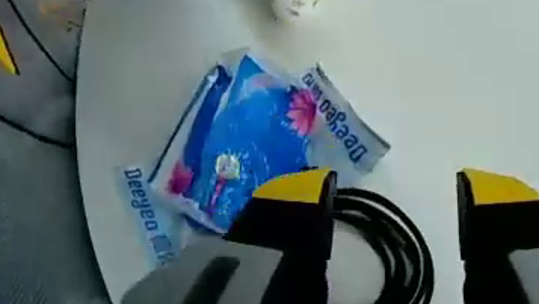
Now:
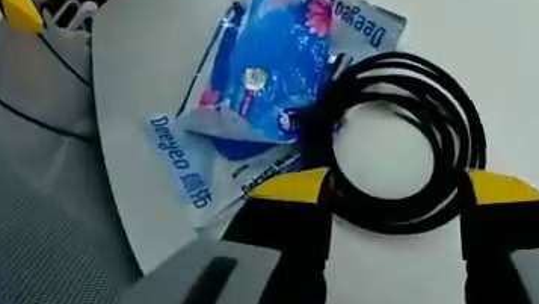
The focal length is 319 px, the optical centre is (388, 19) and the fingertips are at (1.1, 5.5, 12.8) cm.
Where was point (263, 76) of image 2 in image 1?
[236, 166]
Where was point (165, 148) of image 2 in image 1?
[137, 207]
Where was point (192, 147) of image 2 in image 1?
[162, 212]
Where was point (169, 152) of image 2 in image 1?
[141, 211]
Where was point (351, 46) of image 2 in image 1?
[330, 152]
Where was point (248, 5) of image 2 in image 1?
[232, 78]
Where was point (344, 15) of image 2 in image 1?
[329, 117]
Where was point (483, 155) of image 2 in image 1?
[430, 292]
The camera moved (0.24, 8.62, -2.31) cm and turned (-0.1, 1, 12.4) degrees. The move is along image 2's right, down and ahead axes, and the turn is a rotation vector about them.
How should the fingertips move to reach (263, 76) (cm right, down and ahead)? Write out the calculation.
Match in image 1: (236, 166)
Lens distortion: too large to triangulate
Depth by eye ≈ 21.6 cm
Right of the camera ≈ -9.1 cm
Down from the camera ≈ 4.1 cm
From the fingertips = (right, down, depth) - fingertips = (-9.1, 4.1, 21.6) - (1.1, 5.5, 12.8) = (-10.2, -1.4, 8.8) cm
Between the fingers? no
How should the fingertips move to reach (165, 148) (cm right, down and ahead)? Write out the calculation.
Match in image 1: (137, 207)
Lens distortion: too large to triangulate
Depth by eye ≈ 17.6 cm
Right of the camera ≈ -16.3 cm
Down from the camera ≈ 9.4 cm
From the fingertips = (right, down, depth) - fingertips = (-16.3, 9.4, 17.6) - (1.1, 5.5, 12.8) = (-17.4, 3.9, 4.8) cm
Between the fingers? no
